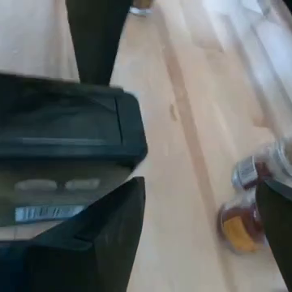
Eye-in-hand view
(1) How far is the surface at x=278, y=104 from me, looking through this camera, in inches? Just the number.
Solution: 11.6
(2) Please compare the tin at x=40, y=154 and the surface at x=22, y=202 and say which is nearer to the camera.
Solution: tin at x=40, y=154
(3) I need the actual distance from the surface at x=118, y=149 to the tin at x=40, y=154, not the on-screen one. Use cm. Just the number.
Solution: 2.4
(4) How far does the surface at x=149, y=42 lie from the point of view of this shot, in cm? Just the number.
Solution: 25.5
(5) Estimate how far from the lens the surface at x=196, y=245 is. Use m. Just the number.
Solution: 0.174
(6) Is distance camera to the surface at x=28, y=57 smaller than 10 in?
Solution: yep
